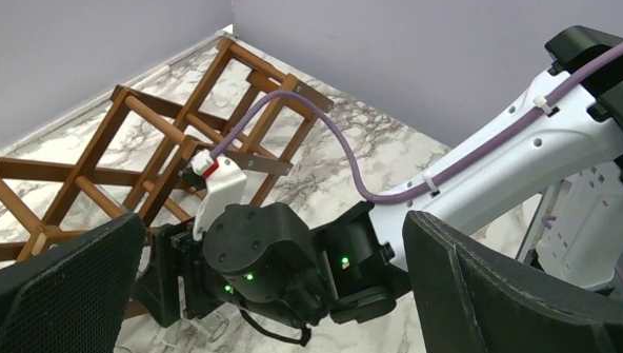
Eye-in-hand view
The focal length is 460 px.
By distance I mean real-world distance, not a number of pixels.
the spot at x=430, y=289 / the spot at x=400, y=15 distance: 760 millimetres
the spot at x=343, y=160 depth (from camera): 786 millimetres
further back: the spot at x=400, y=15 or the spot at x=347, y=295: the spot at x=400, y=15
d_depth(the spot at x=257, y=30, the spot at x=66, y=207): 528 millimetres
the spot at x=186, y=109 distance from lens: 577 millimetres
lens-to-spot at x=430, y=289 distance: 127 millimetres
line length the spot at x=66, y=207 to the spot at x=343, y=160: 441 millimetres
